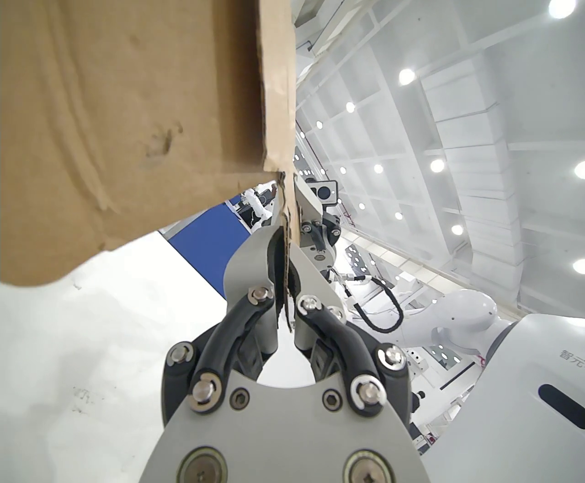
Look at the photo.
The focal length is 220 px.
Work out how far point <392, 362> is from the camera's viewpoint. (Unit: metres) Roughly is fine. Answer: 0.07 metres
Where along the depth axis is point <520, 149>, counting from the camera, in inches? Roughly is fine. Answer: 135 inches
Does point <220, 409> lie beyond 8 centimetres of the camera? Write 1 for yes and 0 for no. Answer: 0
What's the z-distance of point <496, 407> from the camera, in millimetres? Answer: 295 millimetres
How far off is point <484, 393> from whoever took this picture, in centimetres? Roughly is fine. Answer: 33 centimetres
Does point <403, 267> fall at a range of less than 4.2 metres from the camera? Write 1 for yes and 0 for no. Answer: 0
